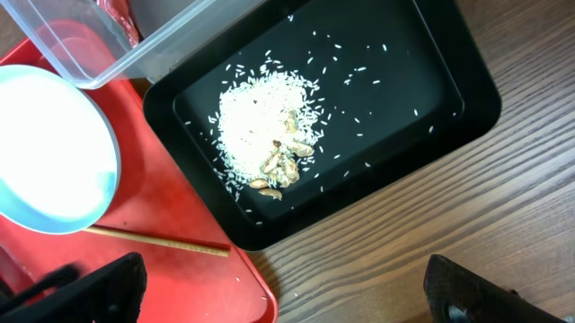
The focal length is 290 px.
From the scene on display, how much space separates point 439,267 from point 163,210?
31.0 cm

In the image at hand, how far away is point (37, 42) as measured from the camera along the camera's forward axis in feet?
0.633

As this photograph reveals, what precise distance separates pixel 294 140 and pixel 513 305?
23.8cm

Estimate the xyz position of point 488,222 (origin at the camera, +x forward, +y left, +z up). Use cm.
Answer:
(30.0, -21.1, -6.5)

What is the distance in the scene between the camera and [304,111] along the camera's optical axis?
0.937 ft

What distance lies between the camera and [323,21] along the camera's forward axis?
0.265m

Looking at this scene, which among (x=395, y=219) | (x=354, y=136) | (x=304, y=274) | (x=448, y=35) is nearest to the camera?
(x=448, y=35)

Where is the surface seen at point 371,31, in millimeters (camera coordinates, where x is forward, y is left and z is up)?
(263, -79, 117)

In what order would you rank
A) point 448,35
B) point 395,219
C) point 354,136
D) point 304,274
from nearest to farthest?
1. point 448,35
2. point 354,136
3. point 395,219
4. point 304,274

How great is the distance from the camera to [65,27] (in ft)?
0.728

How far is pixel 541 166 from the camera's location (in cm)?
28.0

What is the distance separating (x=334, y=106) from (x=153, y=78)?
182mm

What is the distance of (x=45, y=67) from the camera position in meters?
0.303

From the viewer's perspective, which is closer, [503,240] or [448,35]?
[448,35]

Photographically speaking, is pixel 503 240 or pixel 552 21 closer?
pixel 552 21

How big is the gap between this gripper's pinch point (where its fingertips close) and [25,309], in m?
0.064

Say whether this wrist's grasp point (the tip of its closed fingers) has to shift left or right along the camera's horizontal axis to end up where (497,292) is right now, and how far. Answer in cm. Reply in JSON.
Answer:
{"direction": "right", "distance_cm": 5.0}

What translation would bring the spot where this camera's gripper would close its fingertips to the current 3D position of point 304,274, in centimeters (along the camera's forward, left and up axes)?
(24.2, -2.3, -9.7)

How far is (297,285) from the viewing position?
1.122 feet

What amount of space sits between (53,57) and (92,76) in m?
0.024

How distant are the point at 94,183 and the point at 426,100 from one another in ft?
1.194

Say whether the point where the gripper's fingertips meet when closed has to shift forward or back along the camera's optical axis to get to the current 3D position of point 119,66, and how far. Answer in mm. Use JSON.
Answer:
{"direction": "forward", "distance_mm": 96}

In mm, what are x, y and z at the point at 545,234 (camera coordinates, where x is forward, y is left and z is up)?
(296, -268, -76)

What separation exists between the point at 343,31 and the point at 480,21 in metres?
0.119

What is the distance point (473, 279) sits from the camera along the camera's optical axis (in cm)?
7.3

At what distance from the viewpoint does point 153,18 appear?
0.913 feet
